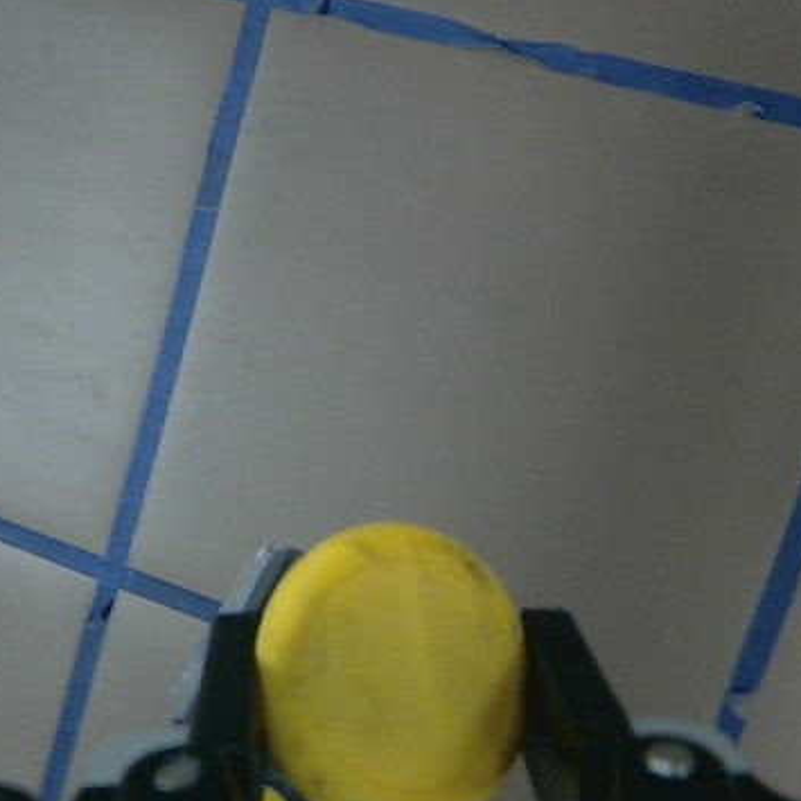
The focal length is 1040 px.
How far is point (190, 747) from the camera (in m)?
0.118
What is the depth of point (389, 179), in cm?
38.7
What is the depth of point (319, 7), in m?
0.388
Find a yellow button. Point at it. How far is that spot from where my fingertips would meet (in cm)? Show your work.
Where the fingertips would meet: at (392, 685), depth ≈ 16.0 cm
Yellow button: at (391, 639), depth ≈ 14.2 cm
Ahead = object depth − fingertip depth = 14.2 − 16.0 = -1.8 cm
Right of the fingertips ≈ -0.1 cm
Down from the fingertips ≈ -1.3 cm
Total distance = √(ahead² + right² + down²) = √((-1.8)² + (-0.1)² + (-1.3)²) = 2.2 cm
